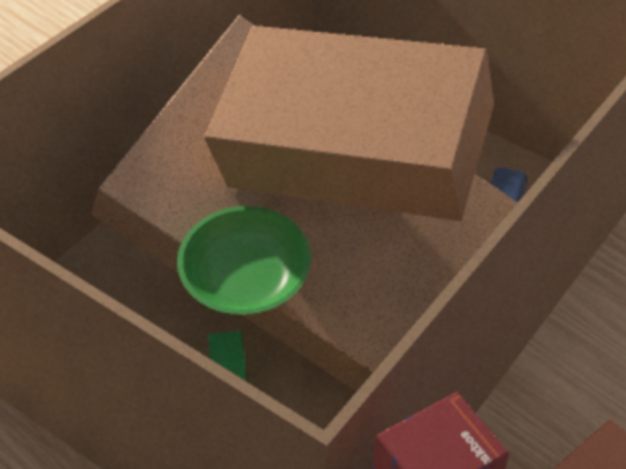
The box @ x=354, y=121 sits 64 centimetres from the camera.
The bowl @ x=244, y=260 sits 67 centimetres from the camera.
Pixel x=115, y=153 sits 79 centimetres from the camera.
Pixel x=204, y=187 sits 69 centimetres from the camera.
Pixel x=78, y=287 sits 56 centimetres from the camera.
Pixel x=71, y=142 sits 75 centimetres from the camera.
